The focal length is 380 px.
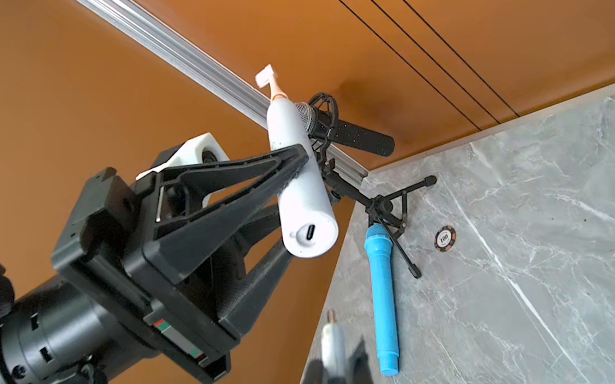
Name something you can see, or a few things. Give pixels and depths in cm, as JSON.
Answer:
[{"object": "round poker chip", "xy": [444, 237], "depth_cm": 58.0}]

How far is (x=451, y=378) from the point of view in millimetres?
467

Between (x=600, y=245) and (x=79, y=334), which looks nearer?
(x=79, y=334)

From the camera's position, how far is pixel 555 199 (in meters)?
0.448

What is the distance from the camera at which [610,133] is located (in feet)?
1.394

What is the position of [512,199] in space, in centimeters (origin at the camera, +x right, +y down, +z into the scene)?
(28.6, 0.9, 50.3)

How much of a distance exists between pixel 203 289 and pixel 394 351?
0.432 metres

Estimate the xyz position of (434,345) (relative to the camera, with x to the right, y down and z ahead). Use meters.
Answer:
(0.172, 0.191, 0.509)

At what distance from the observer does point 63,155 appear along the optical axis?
0.650 metres

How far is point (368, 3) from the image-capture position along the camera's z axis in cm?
51.2

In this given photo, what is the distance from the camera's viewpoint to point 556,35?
0.445 m

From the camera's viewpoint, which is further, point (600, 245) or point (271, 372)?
point (271, 372)

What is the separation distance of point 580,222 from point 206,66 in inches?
26.78

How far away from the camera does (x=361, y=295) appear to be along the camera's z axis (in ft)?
2.279

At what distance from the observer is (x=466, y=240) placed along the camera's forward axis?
1.778 ft

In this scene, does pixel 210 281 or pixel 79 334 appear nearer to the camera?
pixel 79 334

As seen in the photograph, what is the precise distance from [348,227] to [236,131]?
0.311m

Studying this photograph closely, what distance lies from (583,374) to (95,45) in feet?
2.744
